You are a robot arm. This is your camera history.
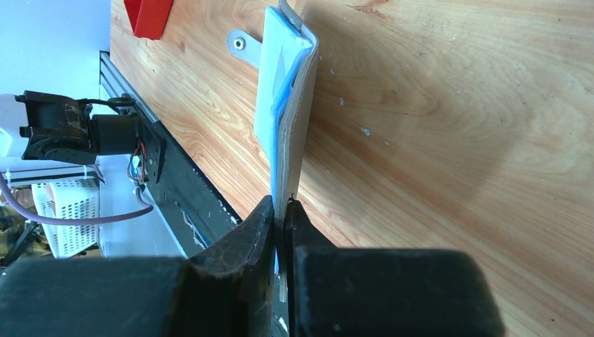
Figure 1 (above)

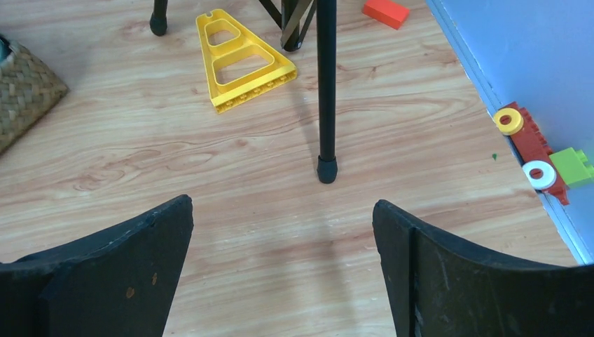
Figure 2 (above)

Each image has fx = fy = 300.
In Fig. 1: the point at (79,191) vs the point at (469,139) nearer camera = point at (469,139)
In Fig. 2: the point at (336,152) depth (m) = 0.296
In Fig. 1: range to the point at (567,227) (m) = 0.117
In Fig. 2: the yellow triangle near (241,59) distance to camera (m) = 0.337
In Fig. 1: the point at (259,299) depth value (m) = 0.067
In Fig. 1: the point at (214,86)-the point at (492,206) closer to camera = point at (492,206)
